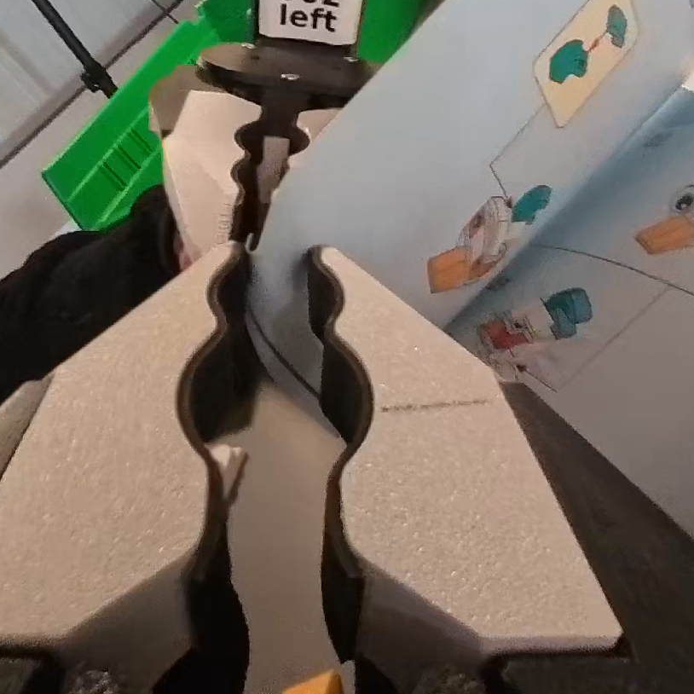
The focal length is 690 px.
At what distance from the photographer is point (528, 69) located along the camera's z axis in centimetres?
15.8

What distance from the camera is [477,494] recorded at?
0.267 feet

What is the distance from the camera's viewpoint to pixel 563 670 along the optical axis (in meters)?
0.066

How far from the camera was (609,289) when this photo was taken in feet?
0.659

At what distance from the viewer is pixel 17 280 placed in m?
0.358

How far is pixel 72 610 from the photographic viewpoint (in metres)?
0.066

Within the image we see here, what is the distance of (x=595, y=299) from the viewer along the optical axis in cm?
20.0

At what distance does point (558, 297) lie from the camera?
0.690 ft
